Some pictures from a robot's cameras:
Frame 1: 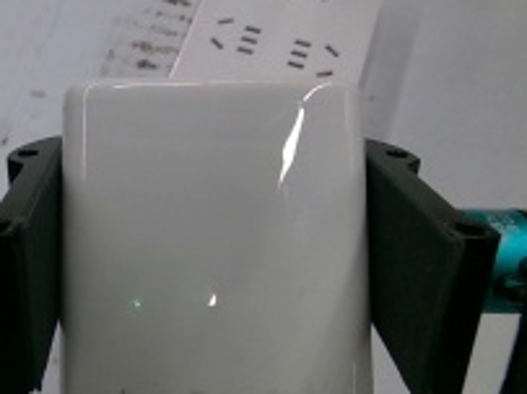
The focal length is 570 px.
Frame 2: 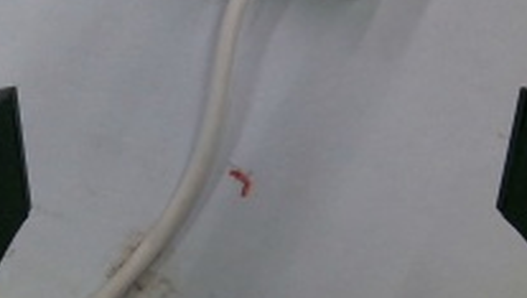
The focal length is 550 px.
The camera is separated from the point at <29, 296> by 21.1 centimetres.
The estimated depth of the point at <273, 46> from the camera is 21.6 centimetres.
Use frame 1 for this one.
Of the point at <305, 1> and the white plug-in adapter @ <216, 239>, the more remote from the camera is the point at <305, 1>.
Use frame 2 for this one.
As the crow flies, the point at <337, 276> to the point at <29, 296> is 11.9 centimetres.
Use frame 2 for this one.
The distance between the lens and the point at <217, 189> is 21.5 centimetres.
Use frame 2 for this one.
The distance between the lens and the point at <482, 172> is 21.8 centimetres.
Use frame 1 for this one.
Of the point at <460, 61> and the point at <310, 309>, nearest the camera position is the point at <310, 309>.
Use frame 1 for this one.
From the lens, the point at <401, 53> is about 31.8 centimetres away.
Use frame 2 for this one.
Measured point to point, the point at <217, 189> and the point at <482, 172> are 10.0 centimetres apart.
